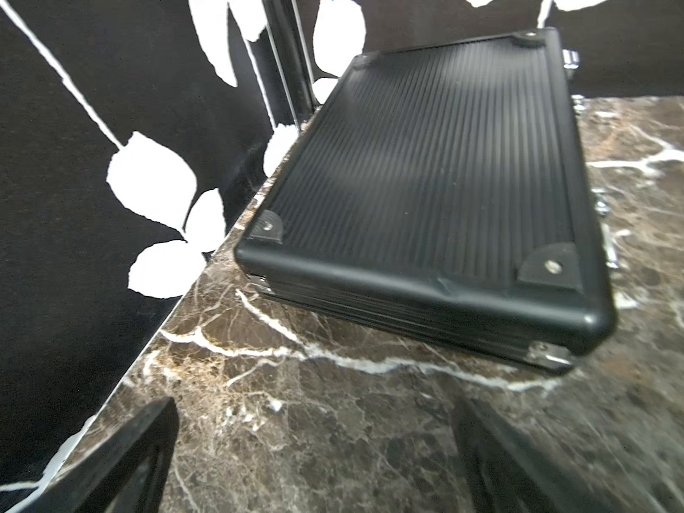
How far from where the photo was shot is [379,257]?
6.58 inches

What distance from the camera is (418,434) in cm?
16.6

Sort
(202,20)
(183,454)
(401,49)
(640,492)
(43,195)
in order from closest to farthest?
1. (640,492)
2. (183,454)
3. (43,195)
4. (202,20)
5. (401,49)

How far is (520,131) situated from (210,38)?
0.314 m

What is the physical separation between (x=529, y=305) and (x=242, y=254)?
158mm

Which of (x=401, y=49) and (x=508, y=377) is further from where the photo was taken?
(x=401, y=49)

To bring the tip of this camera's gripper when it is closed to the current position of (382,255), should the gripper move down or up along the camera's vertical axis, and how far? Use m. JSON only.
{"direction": "up", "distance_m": 0.049}

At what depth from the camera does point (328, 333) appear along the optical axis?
0.684 ft

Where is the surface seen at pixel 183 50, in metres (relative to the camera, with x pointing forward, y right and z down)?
(0.271, -0.160, -0.195)

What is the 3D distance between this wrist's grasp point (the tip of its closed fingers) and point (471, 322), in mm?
92

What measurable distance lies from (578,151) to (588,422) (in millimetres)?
144

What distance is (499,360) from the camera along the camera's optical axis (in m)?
0.166

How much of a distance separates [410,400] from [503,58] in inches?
11.56

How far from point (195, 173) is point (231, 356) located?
20.5 centimetres

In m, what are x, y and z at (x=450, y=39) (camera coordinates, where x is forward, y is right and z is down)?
(0.342, 0.125, -0.236)

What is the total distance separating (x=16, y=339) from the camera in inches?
7.79

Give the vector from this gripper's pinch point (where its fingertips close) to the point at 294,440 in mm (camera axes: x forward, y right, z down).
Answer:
(76, -20, 55)

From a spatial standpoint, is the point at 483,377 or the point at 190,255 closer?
the point at 483,377

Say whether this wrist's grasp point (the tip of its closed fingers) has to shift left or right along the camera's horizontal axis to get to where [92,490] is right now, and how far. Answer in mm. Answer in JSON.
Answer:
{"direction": "left", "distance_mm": 44}

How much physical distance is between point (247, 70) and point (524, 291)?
374 mm

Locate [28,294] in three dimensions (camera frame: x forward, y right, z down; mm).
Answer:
(199, -241, 27)

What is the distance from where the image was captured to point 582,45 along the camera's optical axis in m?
0.311

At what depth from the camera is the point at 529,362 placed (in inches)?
6.17

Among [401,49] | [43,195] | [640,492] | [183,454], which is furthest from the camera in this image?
[401,49]

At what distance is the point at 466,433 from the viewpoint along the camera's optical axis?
10.0 cm

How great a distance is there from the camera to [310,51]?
0.402 meters

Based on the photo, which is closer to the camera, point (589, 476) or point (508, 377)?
point (589, 476)
